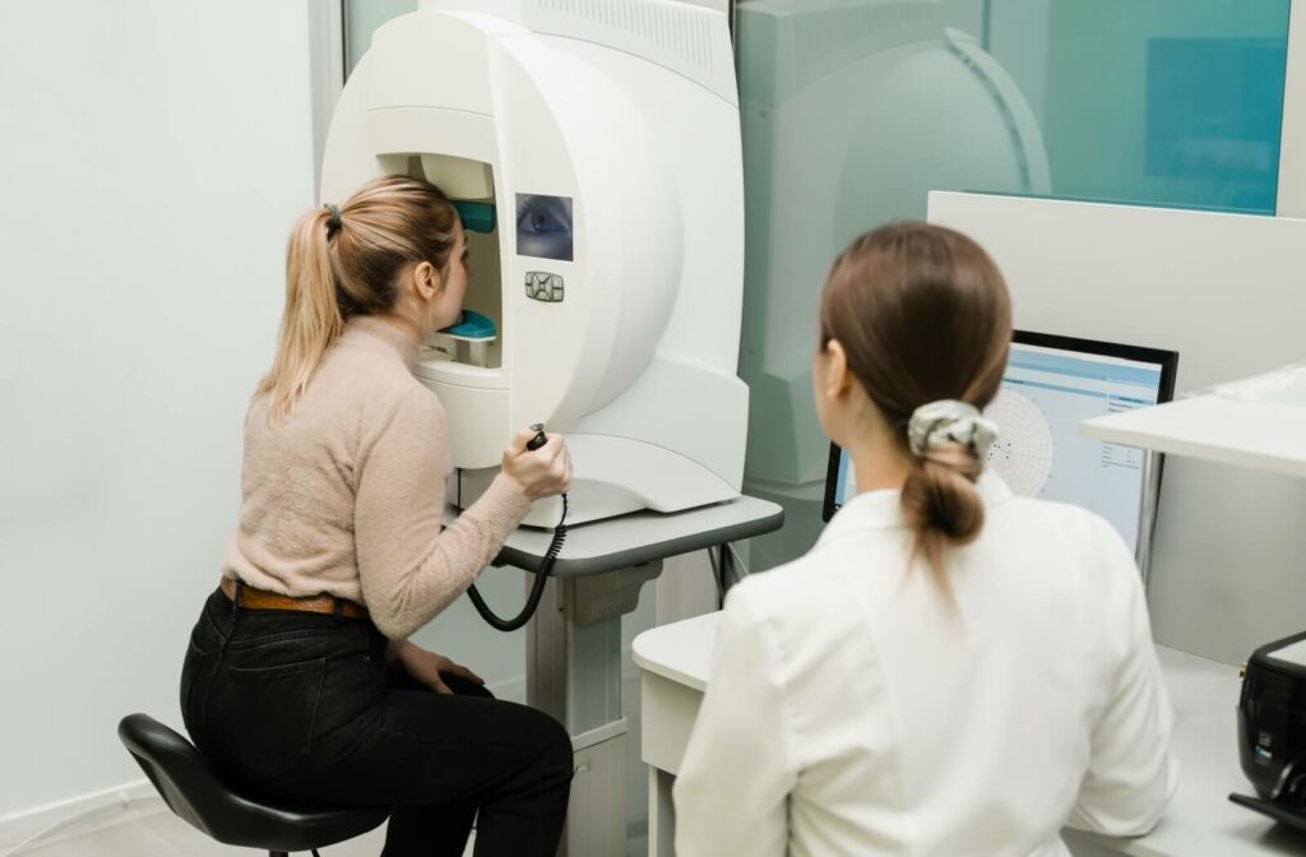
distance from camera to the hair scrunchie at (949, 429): 218.9 centimetres
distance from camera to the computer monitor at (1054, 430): 295.8 centimetres
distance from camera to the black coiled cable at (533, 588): 310.6 centimetres
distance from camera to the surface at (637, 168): 313.6 centimetres
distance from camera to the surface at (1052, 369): 295.8 centimetres
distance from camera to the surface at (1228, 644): 299.0 centimetres
